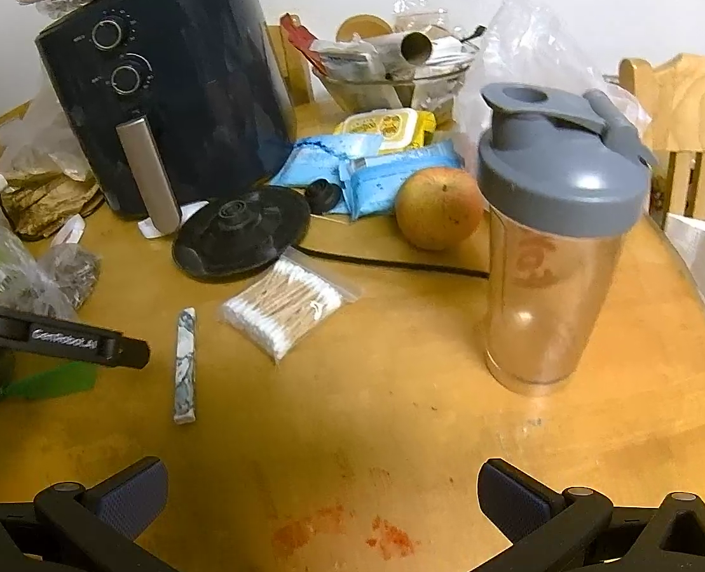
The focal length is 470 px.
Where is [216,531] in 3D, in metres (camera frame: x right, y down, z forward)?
(-0.077, 0.139, 0.239)

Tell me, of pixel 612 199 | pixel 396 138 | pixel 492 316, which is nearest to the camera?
pixel 612 199

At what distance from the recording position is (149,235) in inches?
16.87

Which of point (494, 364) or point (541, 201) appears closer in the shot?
point (541, 201)

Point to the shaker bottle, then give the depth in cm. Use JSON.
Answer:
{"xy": [559, 260], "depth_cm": 20.1}

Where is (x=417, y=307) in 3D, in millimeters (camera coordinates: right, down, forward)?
(45, 15, 334)

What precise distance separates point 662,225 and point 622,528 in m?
0.421

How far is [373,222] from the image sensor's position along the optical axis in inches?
15.89

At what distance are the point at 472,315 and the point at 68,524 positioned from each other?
292 millimetres

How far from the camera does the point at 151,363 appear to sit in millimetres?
326

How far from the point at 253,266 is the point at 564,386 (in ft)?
0.805

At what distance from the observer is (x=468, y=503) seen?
9.28 inches

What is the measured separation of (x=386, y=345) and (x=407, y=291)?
49 millimetres

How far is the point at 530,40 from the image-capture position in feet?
1.065

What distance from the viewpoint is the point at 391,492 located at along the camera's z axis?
0.247 m

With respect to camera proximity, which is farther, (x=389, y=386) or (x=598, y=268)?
(x=389, y=386)

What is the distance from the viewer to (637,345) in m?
0.288

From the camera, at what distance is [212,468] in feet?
0.878
